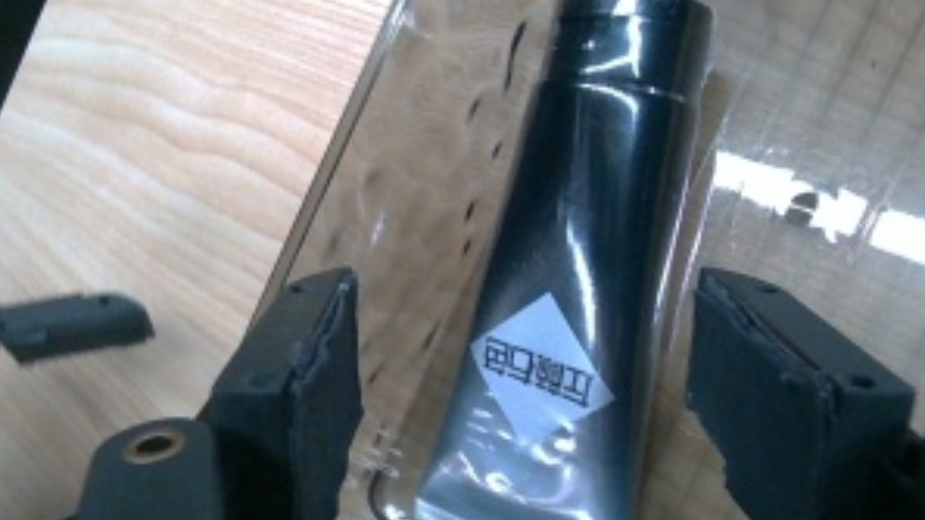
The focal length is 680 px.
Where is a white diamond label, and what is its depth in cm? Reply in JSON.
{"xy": [546, 387], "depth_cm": 16.2}
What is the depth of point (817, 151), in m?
0.163
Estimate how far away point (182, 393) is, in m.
0.246
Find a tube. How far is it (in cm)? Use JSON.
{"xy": [527, 490], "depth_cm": 16.7}
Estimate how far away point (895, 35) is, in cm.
15.8
